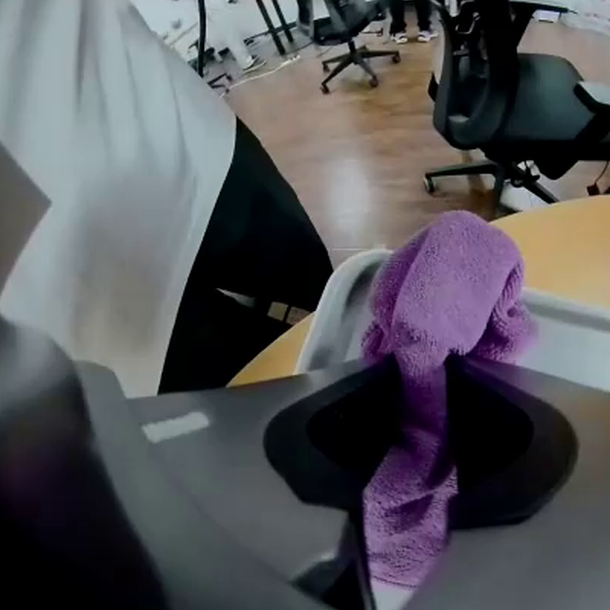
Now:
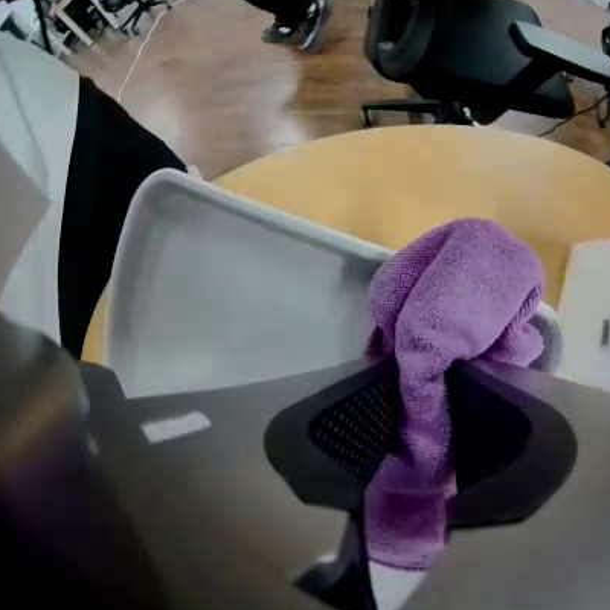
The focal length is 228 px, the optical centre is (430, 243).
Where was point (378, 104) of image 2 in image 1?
[440, 170]
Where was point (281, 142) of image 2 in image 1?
[356, 212]
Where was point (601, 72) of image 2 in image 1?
out of view
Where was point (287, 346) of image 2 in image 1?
hidden
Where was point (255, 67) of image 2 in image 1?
[319, 144]
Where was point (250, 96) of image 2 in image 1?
[320, 171]
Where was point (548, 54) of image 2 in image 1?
out of view
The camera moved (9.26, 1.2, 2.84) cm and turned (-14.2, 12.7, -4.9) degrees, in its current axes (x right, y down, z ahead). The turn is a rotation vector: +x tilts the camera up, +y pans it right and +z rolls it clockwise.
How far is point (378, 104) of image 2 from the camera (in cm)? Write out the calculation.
Match in image 1: (440, 170)
Lens distortion: too large to triangulate
Estimated depth ≈ 84.0 cm
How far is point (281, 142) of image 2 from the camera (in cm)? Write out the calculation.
Match in image 1: (356, 212)
Lens distortion: too large to triangulate
Estimated depth ≈ 81.5 cm
